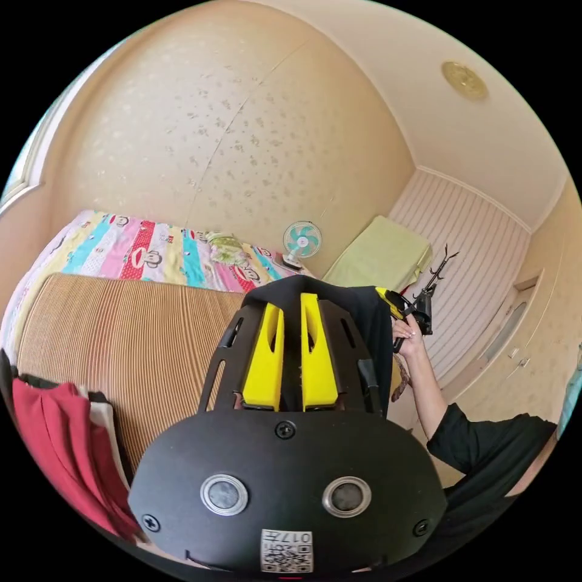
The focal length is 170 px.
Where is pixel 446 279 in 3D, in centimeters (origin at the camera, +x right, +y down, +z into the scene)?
(203.4, -23.4, 173.2)

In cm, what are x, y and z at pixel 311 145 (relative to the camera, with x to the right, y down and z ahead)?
(16.5, -138.8, 120.7)

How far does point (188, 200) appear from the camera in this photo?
1.083m

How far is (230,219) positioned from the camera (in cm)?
135.9

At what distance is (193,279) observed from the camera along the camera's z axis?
2.641ft

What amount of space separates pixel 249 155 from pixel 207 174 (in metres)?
0.367

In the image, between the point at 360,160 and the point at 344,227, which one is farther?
the point at 344,227

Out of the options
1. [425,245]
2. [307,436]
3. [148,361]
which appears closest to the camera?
[307,436]

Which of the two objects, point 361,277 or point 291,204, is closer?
point 291,204

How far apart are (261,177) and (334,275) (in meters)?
1.627

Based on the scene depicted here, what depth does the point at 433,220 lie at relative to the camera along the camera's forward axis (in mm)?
1822

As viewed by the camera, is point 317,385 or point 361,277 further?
point 361,277

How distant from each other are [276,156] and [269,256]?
92.3 centimetres

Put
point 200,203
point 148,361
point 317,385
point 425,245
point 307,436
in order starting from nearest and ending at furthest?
point 307,436 → point 317,385 → point 148,361 → point 200,203 → point 425,245

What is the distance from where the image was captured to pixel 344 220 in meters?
1.991

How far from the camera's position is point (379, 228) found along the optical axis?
2.118 m

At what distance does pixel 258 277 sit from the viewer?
1193 mm

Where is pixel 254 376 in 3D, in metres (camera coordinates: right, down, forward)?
(-0.016, 0.034, 0.068)

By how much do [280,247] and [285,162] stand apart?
2.849 ft

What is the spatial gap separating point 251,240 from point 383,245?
1664 millimetres

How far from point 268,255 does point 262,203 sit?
1.636ft

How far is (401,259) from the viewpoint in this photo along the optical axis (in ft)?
6.119

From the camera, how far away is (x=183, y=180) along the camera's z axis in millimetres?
962
